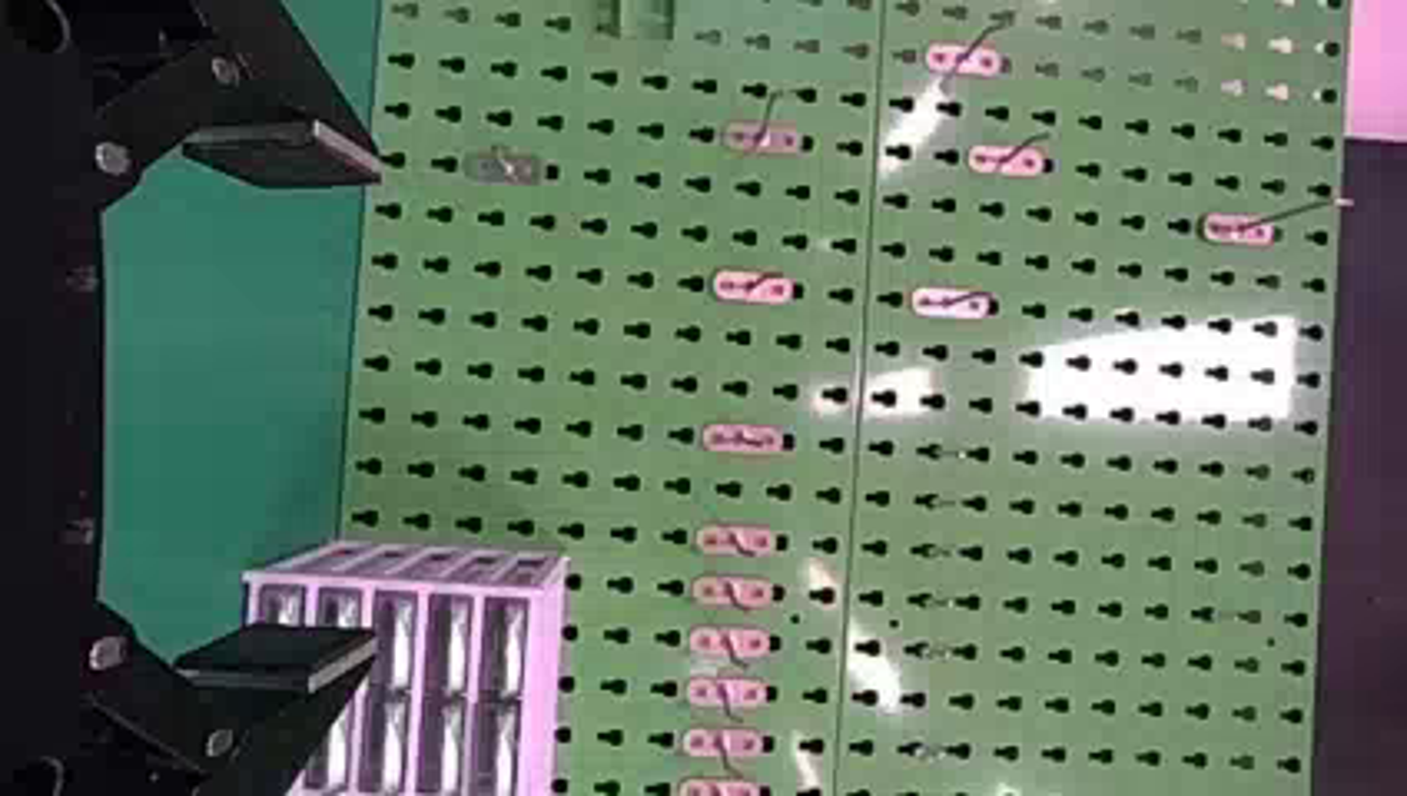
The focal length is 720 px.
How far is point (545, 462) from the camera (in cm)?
68.5
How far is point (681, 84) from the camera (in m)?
0.699
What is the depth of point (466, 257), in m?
0.685
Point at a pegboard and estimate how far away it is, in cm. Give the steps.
Pixel: (1033, 495)
Opposite edges: (353, 398), (1325, 398)
Size in pixels = 1325 - 353 = 972 px
Real size ≈ 96.9 cm
Depth = focal length × real size / size in pixels = 720 × 96.9 / 972 = 71.8 cm
